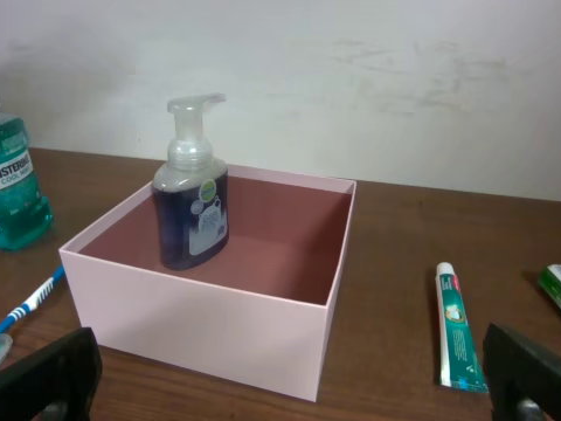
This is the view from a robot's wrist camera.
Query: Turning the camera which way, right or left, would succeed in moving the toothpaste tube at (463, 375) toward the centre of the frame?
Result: right
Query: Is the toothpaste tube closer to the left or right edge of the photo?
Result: right
